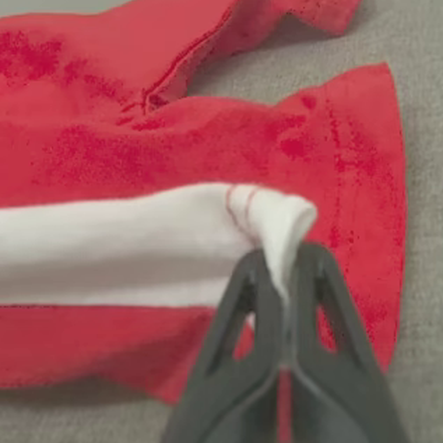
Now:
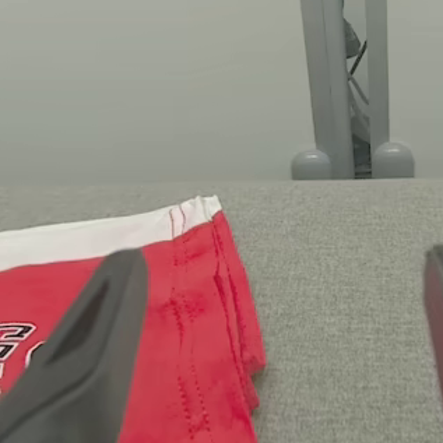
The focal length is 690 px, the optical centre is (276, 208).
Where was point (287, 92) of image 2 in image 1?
out of view
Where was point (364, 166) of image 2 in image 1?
out of view
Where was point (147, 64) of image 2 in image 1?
out of view
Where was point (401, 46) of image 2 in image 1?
out of view
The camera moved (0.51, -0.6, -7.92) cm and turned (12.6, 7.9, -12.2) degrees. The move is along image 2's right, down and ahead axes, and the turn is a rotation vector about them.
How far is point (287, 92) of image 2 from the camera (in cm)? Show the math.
In image 1: out of view, so can't triangulate
Depth by eye ≈ 63.0 cm
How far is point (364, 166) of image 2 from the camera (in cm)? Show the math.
In image 1: out of view, so can't triangulate
Depth by eye ≈ 68.0 cm
